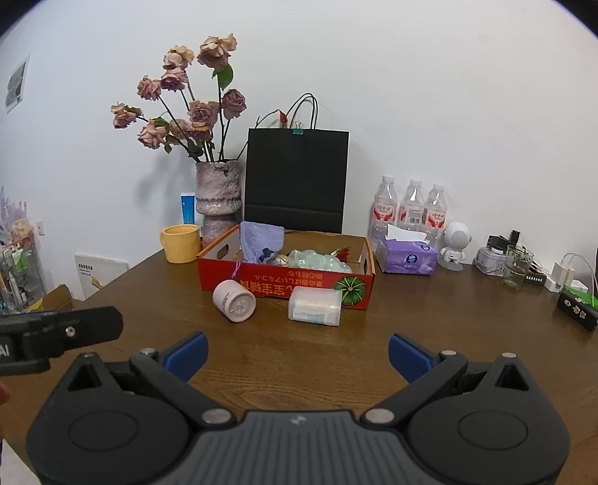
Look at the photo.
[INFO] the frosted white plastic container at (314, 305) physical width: 8.3 centimeters
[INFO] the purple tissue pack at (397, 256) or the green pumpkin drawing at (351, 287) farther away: The purple tissue pack
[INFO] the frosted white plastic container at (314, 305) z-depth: 43.5 centimeters
